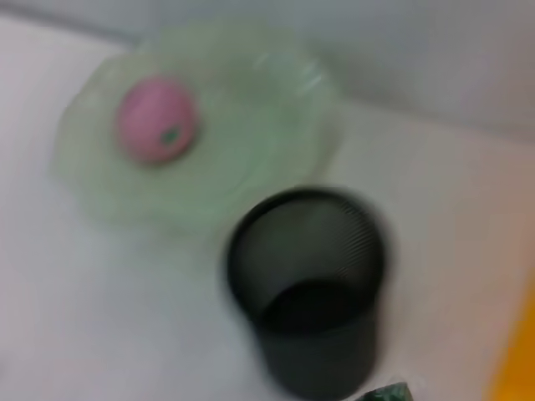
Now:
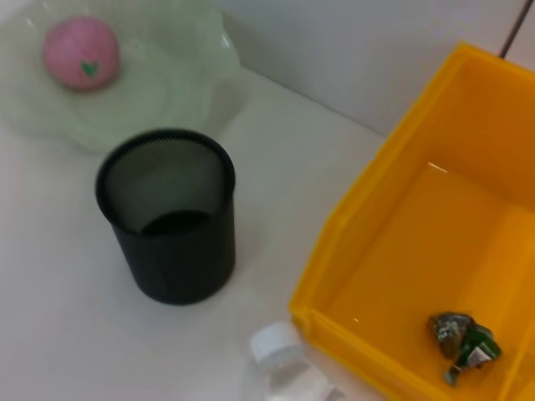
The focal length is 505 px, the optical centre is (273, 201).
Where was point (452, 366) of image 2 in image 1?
out of view
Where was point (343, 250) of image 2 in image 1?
out of view
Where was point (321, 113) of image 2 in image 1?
[436, 129]
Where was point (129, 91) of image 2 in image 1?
[212, 151]
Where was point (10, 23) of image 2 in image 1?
[76, 105]
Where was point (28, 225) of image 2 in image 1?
[136, 327]
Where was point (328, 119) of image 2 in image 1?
[447, 134]
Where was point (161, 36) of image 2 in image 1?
[234, 83]
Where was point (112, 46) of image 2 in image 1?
[187, 106]
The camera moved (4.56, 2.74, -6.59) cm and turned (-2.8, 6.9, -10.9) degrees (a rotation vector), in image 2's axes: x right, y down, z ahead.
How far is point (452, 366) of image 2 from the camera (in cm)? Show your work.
In image 1: out of view, so can't triangulate
Depth by eye ≈ 34.0 cm
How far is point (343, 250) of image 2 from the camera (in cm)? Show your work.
In image 1: out of view, so can't triangulate
Depth by eye ≈ 31.1 cm
